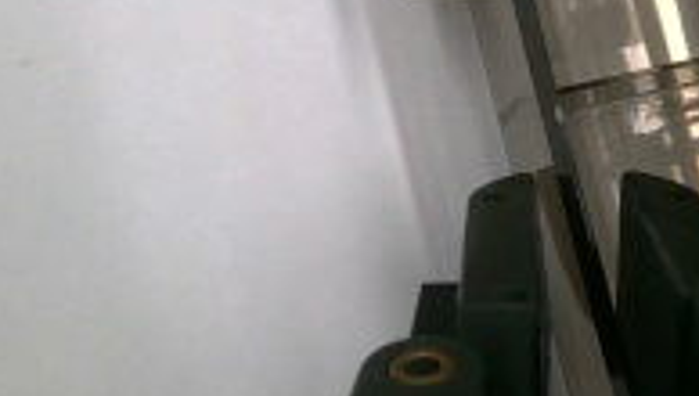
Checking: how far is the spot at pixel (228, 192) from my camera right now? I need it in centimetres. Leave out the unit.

12.3

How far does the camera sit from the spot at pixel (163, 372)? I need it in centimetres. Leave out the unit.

12.1

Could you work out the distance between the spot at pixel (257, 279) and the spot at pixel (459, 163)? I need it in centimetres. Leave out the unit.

3.5

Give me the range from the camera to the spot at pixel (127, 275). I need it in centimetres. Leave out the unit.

12.2

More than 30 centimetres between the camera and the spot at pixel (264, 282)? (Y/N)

N

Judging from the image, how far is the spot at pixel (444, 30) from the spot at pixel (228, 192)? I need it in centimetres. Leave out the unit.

4.1

